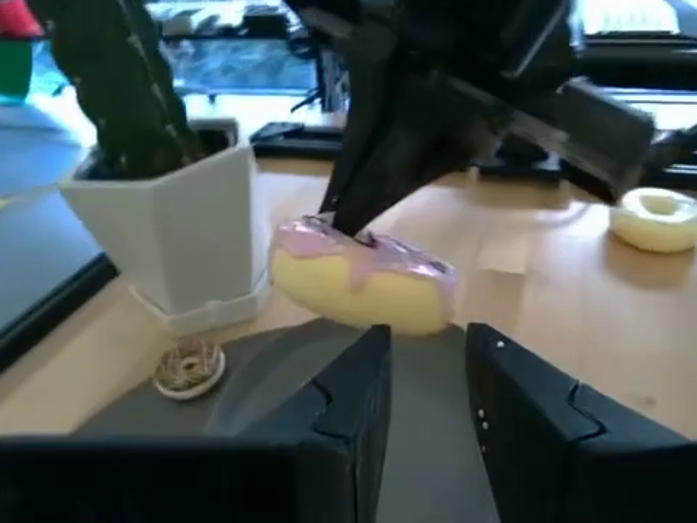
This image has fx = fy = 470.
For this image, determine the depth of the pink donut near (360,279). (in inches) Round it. 7 in
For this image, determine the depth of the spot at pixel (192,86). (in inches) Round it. 135 in
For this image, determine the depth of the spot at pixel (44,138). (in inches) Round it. 133 in
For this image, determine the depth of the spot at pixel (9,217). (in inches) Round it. 94 in
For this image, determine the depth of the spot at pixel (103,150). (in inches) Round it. 14 in
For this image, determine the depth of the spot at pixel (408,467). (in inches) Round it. 11 in
